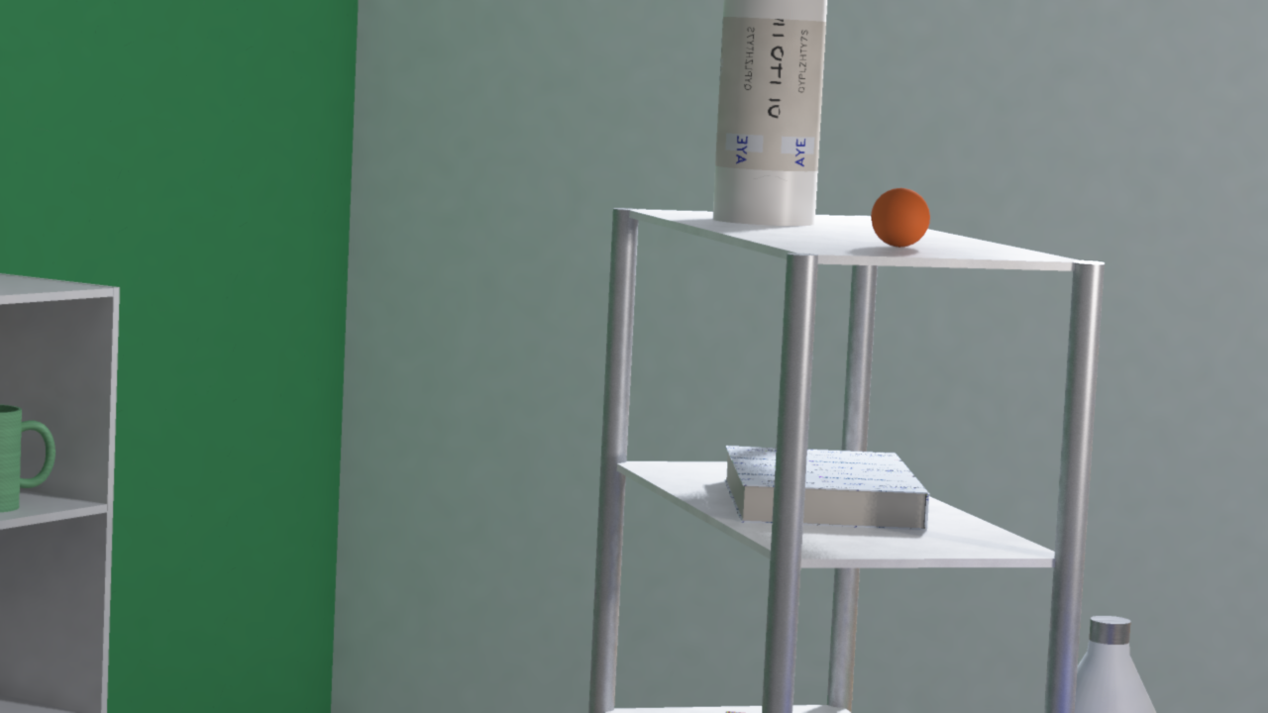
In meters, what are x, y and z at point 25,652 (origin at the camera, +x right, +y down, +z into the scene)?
(-0.660, 0.320, 3.156)

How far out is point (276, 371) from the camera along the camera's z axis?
560.1 centimetres

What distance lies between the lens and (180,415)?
17.642 ft

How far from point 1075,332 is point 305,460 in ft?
12.86

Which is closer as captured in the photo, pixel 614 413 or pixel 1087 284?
pixel 1087 284

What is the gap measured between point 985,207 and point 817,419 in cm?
50.3

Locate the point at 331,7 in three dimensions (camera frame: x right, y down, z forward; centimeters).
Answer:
(-58.5, -67.5, 563.0)

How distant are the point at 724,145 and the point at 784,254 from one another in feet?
0.90

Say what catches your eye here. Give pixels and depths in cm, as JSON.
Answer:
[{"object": "ball", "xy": [899, 217], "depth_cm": 193.9}]

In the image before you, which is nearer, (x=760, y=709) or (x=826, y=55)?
(x=760, y=709)

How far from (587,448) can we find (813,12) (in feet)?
11.11

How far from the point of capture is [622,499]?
2.26 meters

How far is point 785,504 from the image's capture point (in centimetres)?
185.8

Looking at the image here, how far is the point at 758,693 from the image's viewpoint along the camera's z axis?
209.11 inches

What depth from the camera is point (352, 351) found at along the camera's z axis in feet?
18.91

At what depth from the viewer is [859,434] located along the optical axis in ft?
7.57

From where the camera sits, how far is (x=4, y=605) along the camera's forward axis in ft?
10.39
